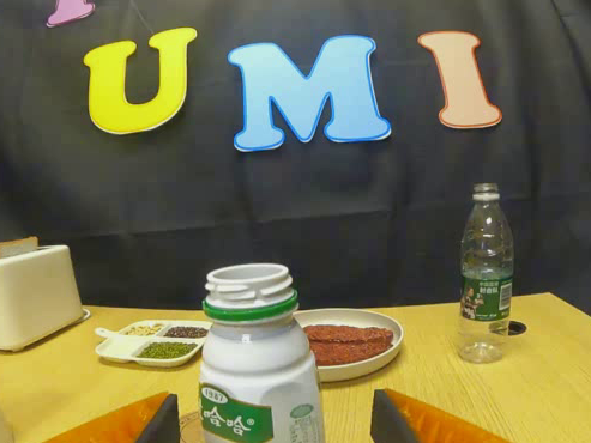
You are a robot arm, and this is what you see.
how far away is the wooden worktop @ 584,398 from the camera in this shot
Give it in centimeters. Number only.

25.8

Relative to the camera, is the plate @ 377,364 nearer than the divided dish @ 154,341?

yes

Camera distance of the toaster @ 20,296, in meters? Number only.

0.513

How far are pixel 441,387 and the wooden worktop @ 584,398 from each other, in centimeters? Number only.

15.3

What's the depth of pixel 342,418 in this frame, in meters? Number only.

0.306

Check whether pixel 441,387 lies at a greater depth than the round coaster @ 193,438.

yes

